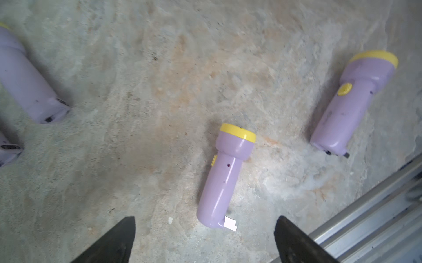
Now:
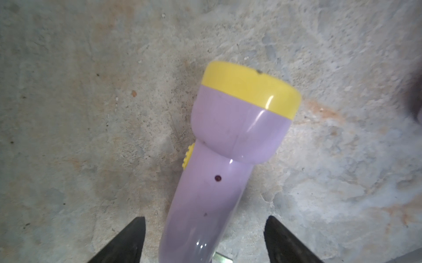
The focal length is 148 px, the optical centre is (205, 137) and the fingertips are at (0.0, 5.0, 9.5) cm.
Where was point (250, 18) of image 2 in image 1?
[236, 104]
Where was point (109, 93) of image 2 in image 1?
[174, 133]
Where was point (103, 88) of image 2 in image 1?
[171, 131]
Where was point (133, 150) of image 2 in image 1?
[182, 161]
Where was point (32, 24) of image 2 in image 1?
[144, 105]
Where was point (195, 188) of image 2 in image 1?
[219, 171]
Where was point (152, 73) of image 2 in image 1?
[195, 125]
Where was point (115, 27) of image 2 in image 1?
[180, 107]
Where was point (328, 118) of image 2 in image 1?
[274, 144]
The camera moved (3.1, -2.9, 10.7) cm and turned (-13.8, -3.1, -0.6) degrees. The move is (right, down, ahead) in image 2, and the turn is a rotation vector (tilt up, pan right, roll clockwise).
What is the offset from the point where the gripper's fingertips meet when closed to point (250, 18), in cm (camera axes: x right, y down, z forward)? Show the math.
Same point in image 1: (236, 104)
Lens distortion: small
With the camera's turn undone = (236, 104) rotated by (13.8, 3.1, 0.6) degrees = (248, 63)
Shift in y = 63 - 18 = 45 px
Pixels from centre = 63 - 137 = -74 px
Depth = (focal length × move down - pixels from centre × move ahead) / shift = (148 × (-2.9) - (-74) × 10.7) / 45 = (-429.2 - (-791.8)) / 45 = 362.6 / 45 = 8.1 cm
Right of the camera ≈ 2.5 cm
Down from the camera ≈ -6.2 cm
Offset = (right, down, depth) - fingertips = (2.5, -6.2, 8.1) - (0.0, 5.0, 9.5) = (2.5, -11.2, -1.4) cm
Is that point where the fingertips would close? no
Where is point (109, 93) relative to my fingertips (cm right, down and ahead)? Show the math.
Same point in image 1: (174, 133)
Lens distortion: small
With the camera's turn undone = (174, 133) rotated by (13.8, 3.1, 0.6) degrees = (182, 96)
Shift in x = 182 - 109 = 73 px
Pixels from centre = 182 - 205 = -23 px
Depth = (focal length × move right - pixels from centre × move ahead) / shift = (148 × 3.1 - (-23) × 10.7) / 73 = (458.8 - (-246.1)) / 73 = 704.9 / 73 = 9.7 cm
Right of the camera ≈ -6.3 cm
Down from the camera ≈ -2.7 cm
Offset = (right, down, depth) - fingertips = (-6.3, -2.7, 9.7) - (0.0, 5.0, 9.5) = (-6.3, -7.7, 0.2) cm
Is that point where the fingertips would close? no
